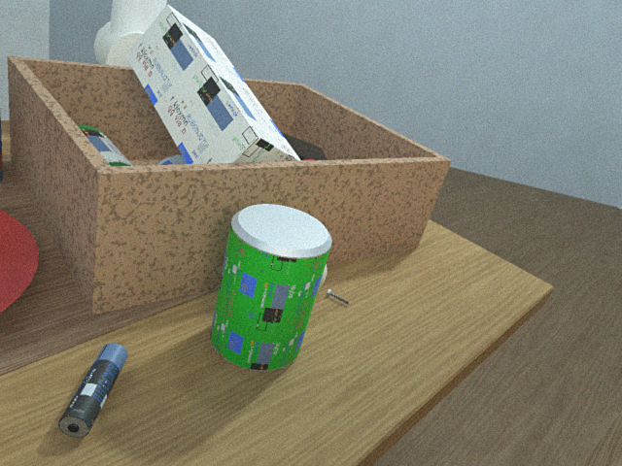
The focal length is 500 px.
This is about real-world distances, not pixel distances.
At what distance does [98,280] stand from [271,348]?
0.461ft

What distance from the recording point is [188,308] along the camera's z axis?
0.426 metres

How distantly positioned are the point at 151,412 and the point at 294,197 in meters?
0.220

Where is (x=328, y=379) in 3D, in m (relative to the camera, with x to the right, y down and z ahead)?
(0.013, 0.115, 0.391)

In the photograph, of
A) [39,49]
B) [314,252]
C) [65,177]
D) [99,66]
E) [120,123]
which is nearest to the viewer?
[314,252]

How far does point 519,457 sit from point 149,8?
1477mm

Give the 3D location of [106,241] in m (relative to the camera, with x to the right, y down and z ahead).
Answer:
(-0.149, 0.006, 0.364)

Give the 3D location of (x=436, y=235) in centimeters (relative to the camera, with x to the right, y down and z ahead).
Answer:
(17.4, 0.3, 69.2)

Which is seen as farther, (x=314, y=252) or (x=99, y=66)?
(x=99, y=66)

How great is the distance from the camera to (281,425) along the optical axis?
0.340 meters

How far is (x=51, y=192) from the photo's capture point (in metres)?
0.444

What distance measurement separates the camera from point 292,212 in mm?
382

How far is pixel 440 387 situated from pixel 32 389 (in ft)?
0.994

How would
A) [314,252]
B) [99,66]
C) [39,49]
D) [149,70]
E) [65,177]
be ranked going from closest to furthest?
[314,252], [65,177], [149,70], [99,66], [39,49]

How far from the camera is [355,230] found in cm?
54.1

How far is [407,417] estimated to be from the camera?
377 millimetres

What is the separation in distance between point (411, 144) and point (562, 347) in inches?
69.69

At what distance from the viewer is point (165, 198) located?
1.235ft

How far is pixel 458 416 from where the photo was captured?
1.535 metres

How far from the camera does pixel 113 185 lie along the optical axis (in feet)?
1.134

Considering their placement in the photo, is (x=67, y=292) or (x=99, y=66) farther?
(x=99, y=66)

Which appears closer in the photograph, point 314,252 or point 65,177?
point 314,252

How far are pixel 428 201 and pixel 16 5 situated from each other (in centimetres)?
187.5
